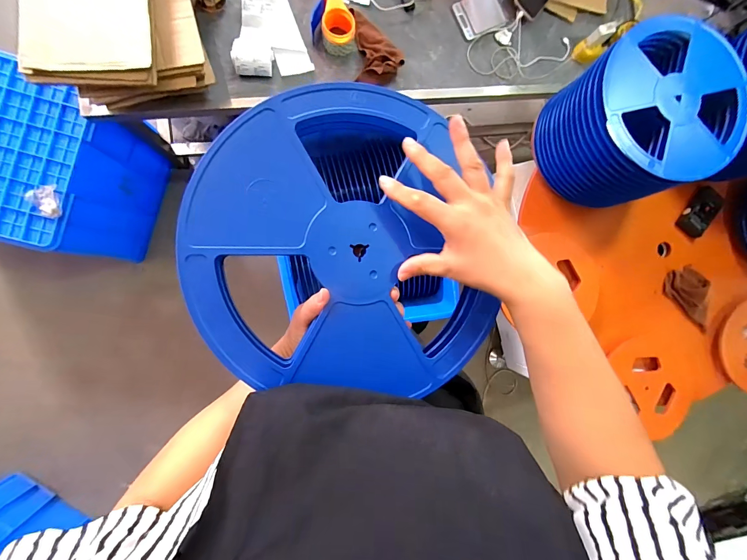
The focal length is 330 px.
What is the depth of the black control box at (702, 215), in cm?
91.5
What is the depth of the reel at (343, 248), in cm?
32.5
